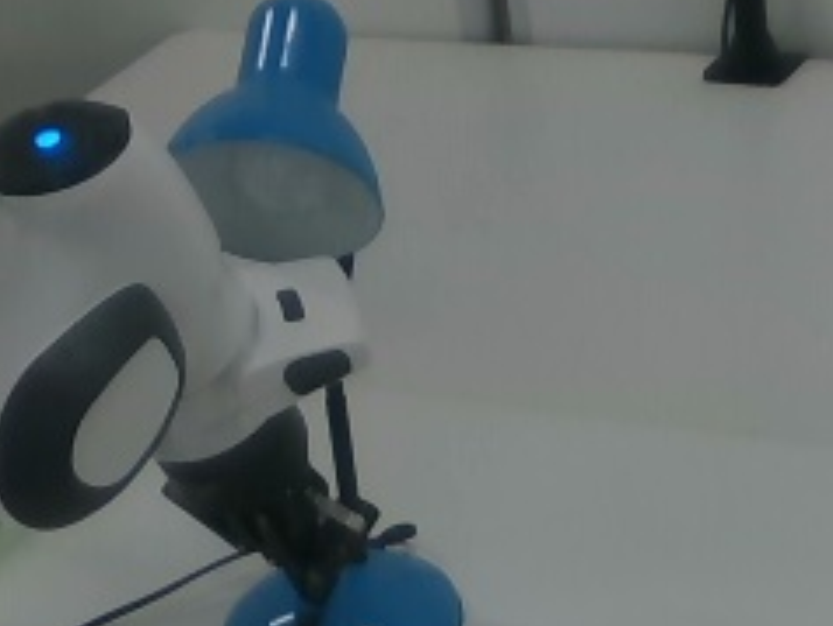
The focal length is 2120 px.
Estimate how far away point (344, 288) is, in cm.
101.7
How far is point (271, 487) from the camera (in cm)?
104.8
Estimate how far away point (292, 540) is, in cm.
111.6
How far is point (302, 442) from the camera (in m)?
1.058
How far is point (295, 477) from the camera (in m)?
1.057
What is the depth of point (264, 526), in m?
1.086
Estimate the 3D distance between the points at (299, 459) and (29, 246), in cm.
21.9
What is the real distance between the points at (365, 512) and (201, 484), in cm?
9.2
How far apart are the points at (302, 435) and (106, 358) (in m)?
0.190
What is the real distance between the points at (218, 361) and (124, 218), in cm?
10.1
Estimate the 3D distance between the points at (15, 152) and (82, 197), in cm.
4.1
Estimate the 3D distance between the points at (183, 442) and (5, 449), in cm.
13.9
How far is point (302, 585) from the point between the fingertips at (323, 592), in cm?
2.5
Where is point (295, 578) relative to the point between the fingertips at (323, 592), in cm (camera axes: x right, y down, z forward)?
-1.3, -0.9, -2.6
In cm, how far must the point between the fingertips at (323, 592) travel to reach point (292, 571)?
3.6
